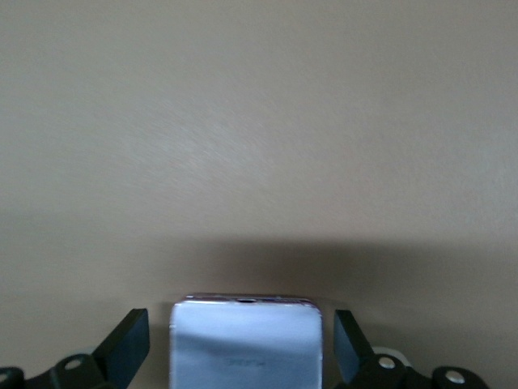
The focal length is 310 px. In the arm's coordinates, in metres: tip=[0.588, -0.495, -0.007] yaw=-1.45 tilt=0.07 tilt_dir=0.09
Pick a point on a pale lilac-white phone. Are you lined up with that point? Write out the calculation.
Pale lilac-white phone: pixel (235, 342)
Spot straight below the gripper: (241, 316)
Error right in the picture ≈ -0.001 m
Error up in the picture ≈ -0.003 m
Picture right, in the arm's axes = (cos(yaw), sin(yaw)) = (cos(-1.45), sin(-1.45)) = (0.121, -0.993)
Picture up, in the arm's axes = (-sin(yaw), cos(yaw)) = (0.993, 0.121)
Move = error right · picture right + error up · picture up = -0.001 · (0.121, -0.993) + (-0.003) · (0.993, 0.121) = (-0.003, 0.001) m
New position = tip + move = (0.588, -0.495) + (-0.003, 0.001) = (0.585, -0.494) m
Length of the move = √((-0.003)² + 0.001²) = 0.003 m
Lined up (within 0.02 m)? 0.003 < 0.02, so yes
